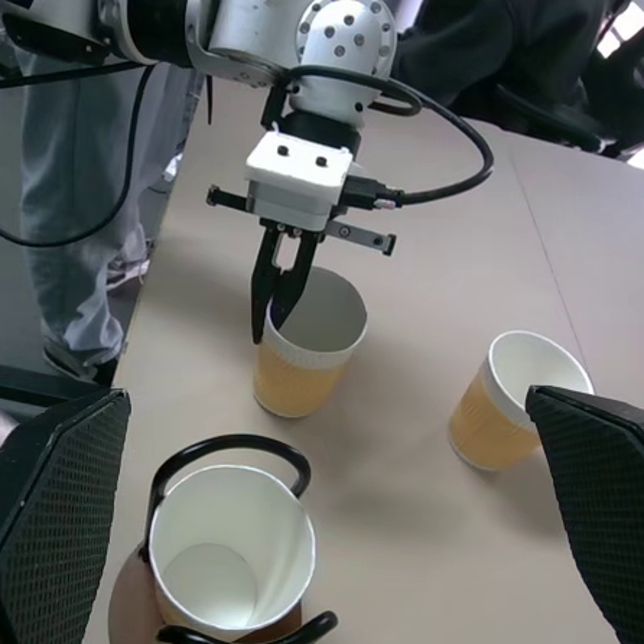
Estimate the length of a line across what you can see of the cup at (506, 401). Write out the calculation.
Real size ~ 10.3 cm
Endpoints: (455, 450), (562, 349)
Apparent size = sqrt((562 - 455)**2 + (450 - 349)**2) = 147 px
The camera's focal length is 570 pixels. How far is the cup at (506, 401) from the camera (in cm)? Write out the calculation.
Distance from the camera = focal length * real size / apparent size = 570 * 10.3 / 147 = 39.9 cm
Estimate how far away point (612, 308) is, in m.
0.56
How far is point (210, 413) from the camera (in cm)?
39.2
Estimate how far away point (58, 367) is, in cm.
122.9
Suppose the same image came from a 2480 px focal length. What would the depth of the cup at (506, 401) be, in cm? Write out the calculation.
Distance from the camera = focal length * real size / apparent size = 2480 * 10.3 / 147 = 173.8 cm
